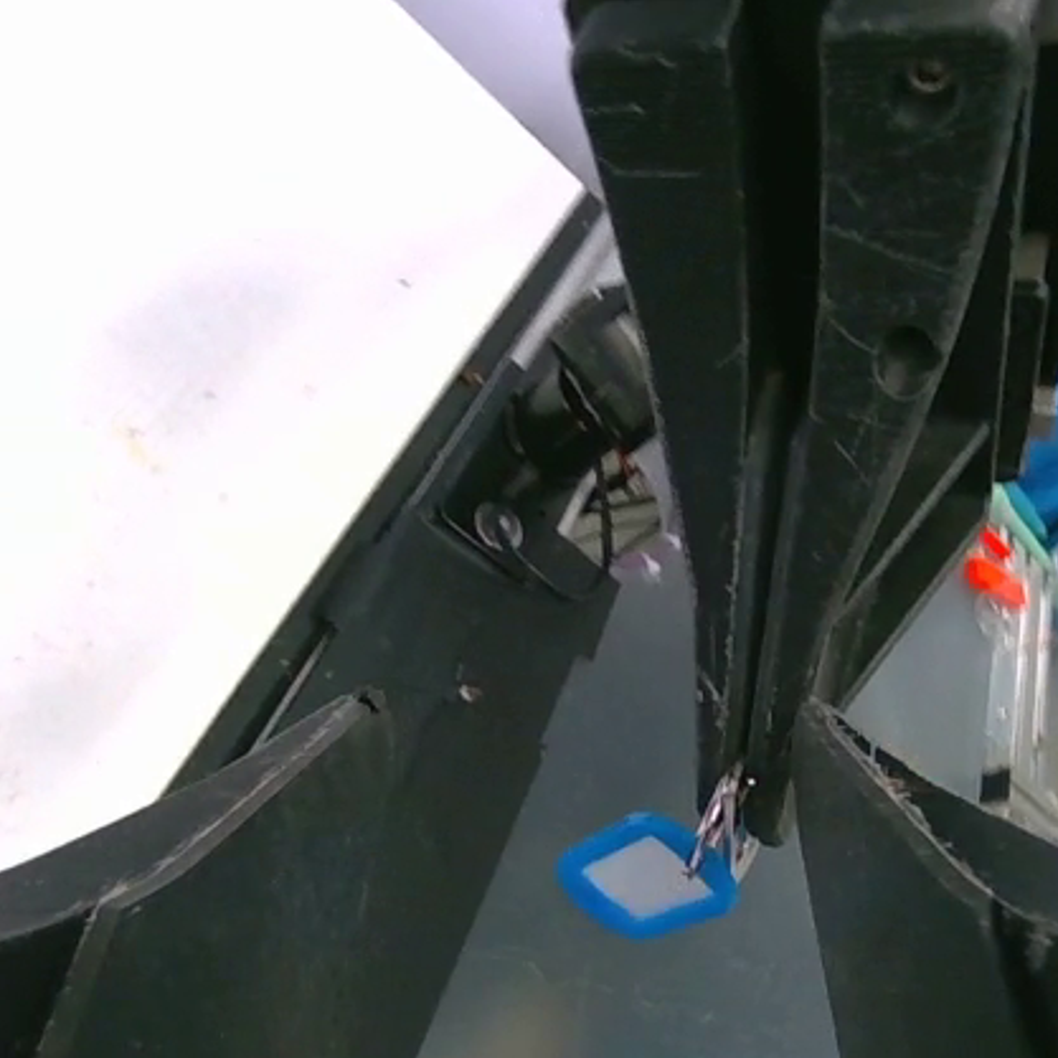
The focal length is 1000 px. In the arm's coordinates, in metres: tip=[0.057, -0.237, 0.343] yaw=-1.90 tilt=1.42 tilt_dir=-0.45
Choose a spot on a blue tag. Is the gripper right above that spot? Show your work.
Blue tag: at (627, 879)
Where the gripper would land: (70, 962)
Gap right in the image ≈ 0.023 m
Gap up in the image ≈ -0.017 m, ignoring height (the point only appears above the landing spot because of the viewpoint)
Image right, in the arm's axes = (cos(yaw), sin(yaw)) = (cos(-1.90), sin(-1.90)) = (-0.323, -0.946)
Image up, in the arm's axes = (-sin(yaw), cos(yaw)) = (0.946, -0.323)
Move = gap right × image right + gap up × image up = 0.023 × (-0.323, -0.946) + (-0.017) × (0.946, -0.323) = (-0.024, -0.016) m
Target = tip + move = (0.057, -0.237) + (-0.024, -0.016) = (0.033, -0.253) m
Distance to move = √((-0.024)² + (-0.016)²) = 0.029 m
Lined up (within 0.02 m)? 0.029 ≥ 0.02, so no
